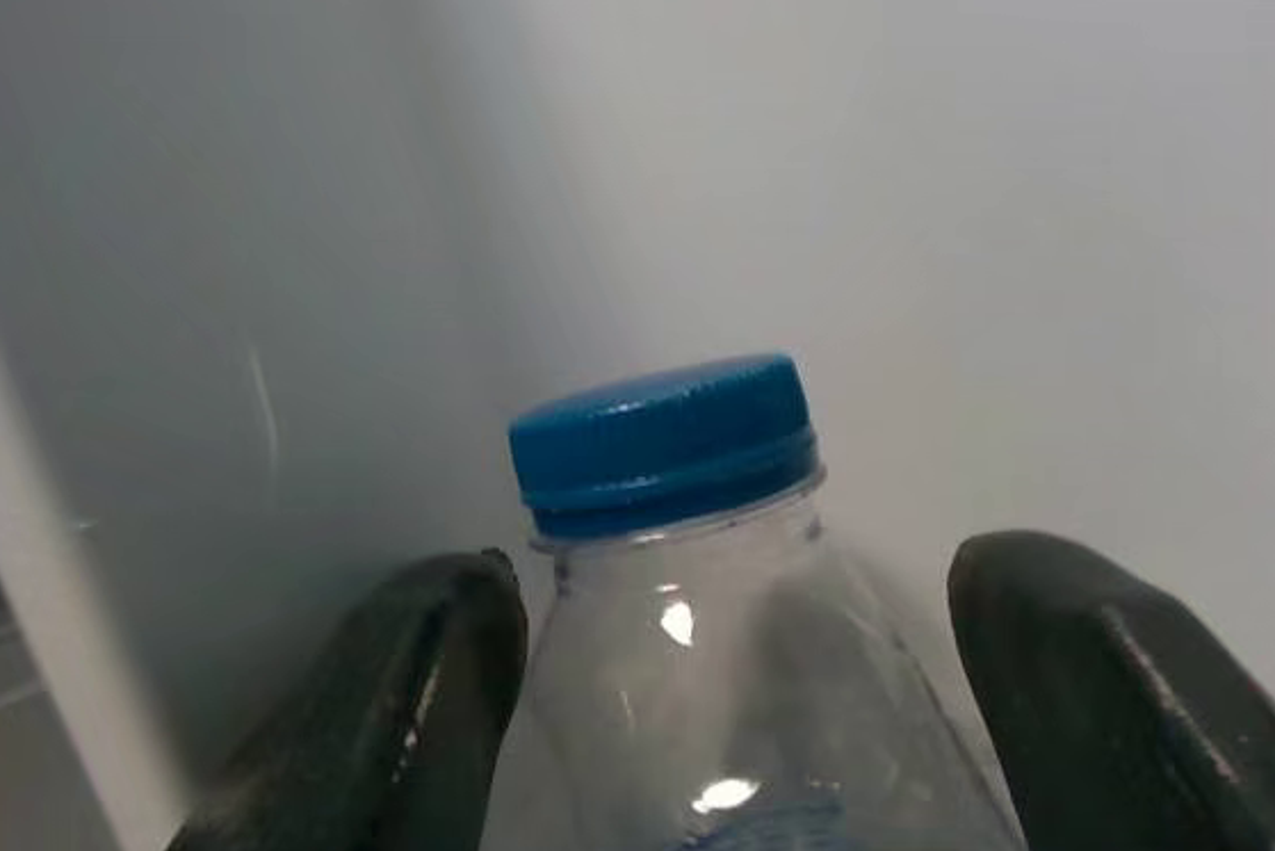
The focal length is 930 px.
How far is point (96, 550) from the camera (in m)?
0.075
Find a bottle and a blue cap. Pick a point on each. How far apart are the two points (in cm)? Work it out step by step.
Bottle: at (746, 824), depth ≈ 9.2 cm
Blue cap: at (635, 455), depth ≈ 8.8 cm
Offset in the image plane ≈ 3.8 cm
Depth offset = 9.2 − 8.8 = 0.4 cm
Distance = √(offset in the image plane² + depth offset²) = √(3.8² + 0.4²) = 3.8 cm
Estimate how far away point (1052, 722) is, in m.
0.078
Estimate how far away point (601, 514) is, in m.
0.090
